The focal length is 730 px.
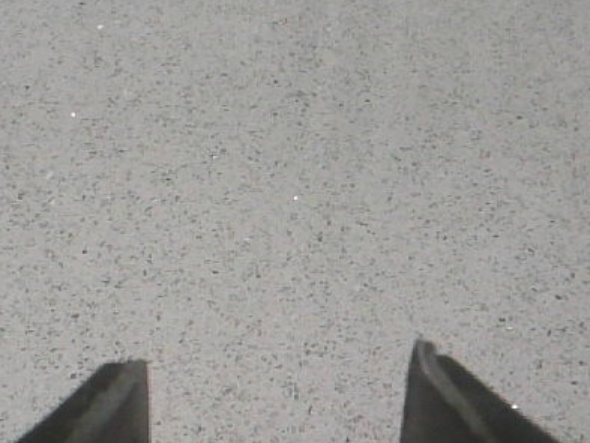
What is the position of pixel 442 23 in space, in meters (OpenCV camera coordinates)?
(0.093, -0.126, 0.474)

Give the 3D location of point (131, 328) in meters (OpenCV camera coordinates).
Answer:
(-0.075, 0.049, 0.333)

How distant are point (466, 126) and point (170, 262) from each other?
0.605ft

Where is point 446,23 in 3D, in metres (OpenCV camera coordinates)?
(0.096, -0.126, 0.474)

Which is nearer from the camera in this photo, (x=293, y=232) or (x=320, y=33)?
(x=293, y=232)

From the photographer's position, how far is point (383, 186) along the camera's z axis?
0.390m

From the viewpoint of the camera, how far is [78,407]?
0.098 m

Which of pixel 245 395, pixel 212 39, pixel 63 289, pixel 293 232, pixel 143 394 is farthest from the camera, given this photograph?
pixel 212 39

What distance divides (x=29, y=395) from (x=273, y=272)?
0.122m

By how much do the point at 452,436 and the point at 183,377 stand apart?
23.6cm

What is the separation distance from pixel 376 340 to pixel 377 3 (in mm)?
245

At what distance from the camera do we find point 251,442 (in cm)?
30.5

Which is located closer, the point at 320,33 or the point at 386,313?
the point at 386,313

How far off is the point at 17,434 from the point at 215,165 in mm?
166

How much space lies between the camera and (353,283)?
0.354 meters

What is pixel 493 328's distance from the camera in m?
0.342

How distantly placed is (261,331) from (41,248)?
0.117 m

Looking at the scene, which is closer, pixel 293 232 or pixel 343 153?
pixel 293 232

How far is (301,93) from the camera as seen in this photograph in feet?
1.410

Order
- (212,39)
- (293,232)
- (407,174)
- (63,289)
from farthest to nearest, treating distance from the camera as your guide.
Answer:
(212,39) > (407,174) > (293,232) > (63,289)

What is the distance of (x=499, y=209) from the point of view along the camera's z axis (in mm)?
385

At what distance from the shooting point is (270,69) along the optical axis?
17.36 inches

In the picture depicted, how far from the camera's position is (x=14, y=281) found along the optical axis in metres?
0.345
